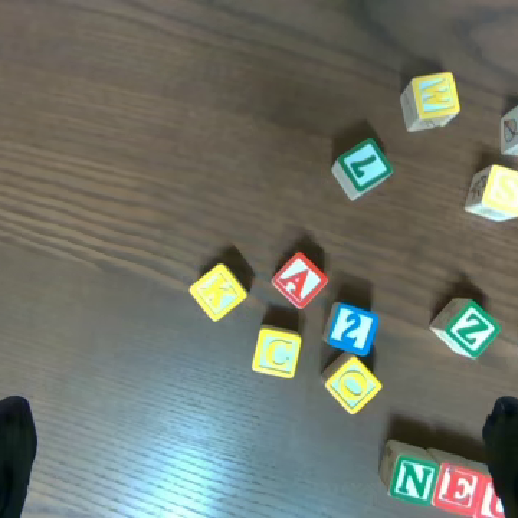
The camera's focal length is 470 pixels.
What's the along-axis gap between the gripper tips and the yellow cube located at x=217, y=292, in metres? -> 0.212m
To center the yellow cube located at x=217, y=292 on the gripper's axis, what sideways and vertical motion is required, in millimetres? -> 26mm left / 93mm down
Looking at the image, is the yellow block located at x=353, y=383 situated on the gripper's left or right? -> Right
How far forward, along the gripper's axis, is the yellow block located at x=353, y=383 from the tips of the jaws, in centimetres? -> 18.1cm
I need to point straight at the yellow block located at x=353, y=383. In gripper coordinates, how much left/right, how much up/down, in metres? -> 0.068m right / 0.146m down
